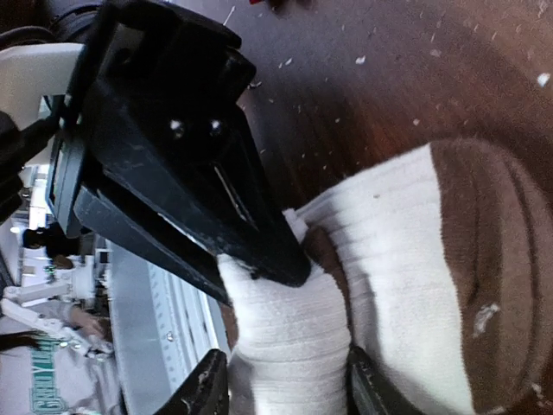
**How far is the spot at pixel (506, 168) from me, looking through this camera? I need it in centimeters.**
6.3 centimeters

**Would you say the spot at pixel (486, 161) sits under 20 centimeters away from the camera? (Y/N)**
Y

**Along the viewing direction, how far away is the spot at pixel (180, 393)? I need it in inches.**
2.5 inches

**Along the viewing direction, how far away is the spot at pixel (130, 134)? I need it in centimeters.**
7.2 centimeters

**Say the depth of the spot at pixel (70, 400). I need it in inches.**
22.8 inches

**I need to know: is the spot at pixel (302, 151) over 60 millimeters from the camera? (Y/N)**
Y

